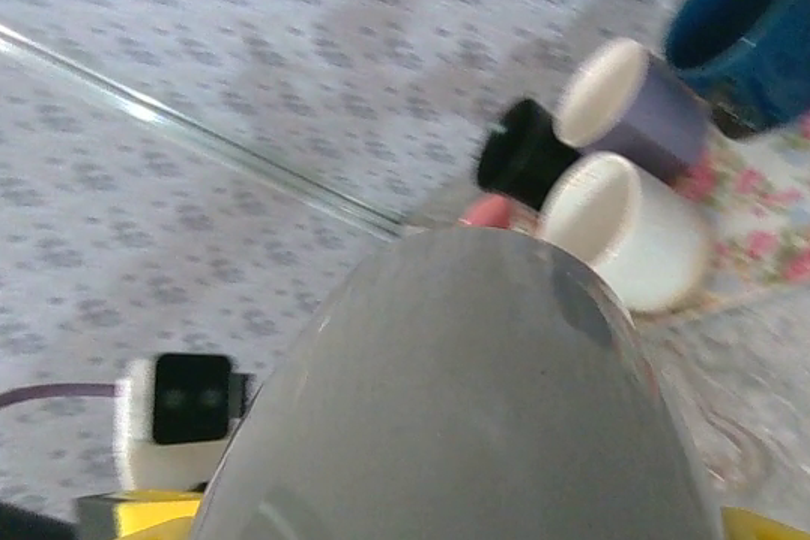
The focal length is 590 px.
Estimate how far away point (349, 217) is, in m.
0.962
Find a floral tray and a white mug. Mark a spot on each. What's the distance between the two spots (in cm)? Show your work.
Floral tray: at (806, 199), depth ≈ 36.8 cm
White mug: at (669, 259), depth ≈ 38.5 cm
Difference across the image ≈ 8.9 cm
Depth difference = 38.5 - 36.8 = 1.7 cm
Straight-line distance = √(difference across the image² + depth difference²) = √(8.9² + 1.7²) = 9.1 cm
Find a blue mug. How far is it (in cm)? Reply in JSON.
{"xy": [759, 41], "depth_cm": 33.6}
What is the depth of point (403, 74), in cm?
70.5
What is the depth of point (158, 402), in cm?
25.1
